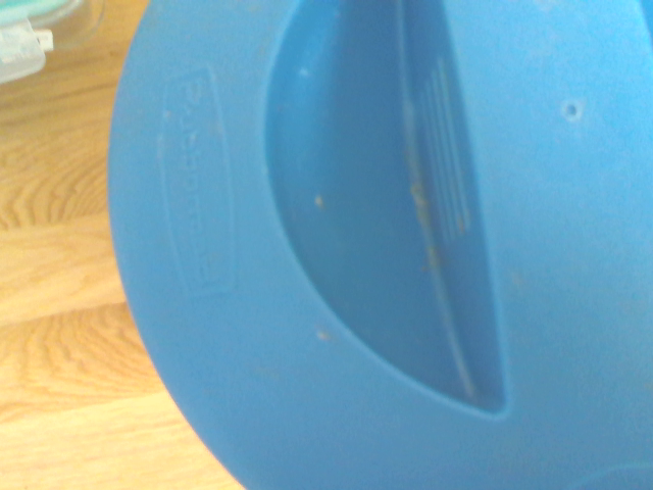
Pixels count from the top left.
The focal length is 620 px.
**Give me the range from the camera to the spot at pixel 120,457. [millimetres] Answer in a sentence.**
The distance from the camera to the spot at pixel 120,457 is 315 mm.

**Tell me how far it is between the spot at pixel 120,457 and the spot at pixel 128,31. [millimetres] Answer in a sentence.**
The spot at pixel 120,457 and the spot at pixel 128,31 sit about 236 mm from each other.

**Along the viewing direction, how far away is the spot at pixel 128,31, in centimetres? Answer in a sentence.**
The spot at pixel 128,31 is at a depth of 36 cm.

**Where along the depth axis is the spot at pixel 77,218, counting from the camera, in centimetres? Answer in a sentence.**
The range from the camera to the spot at pixel 77,218 is 34 cm.

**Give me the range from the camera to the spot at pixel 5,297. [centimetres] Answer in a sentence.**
From the viewpoint of this photo, the spot at pixel 5,297 is 33 cm away.

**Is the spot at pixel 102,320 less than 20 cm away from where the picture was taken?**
No

